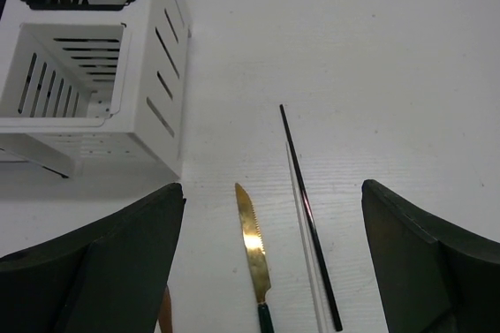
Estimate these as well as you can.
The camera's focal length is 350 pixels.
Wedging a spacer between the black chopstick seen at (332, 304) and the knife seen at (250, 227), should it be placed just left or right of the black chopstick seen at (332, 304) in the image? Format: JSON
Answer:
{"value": "left"}
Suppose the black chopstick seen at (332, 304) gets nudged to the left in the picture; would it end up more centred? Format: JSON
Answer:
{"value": "yes"}
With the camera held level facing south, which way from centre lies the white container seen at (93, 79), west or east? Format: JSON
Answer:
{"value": "east"}
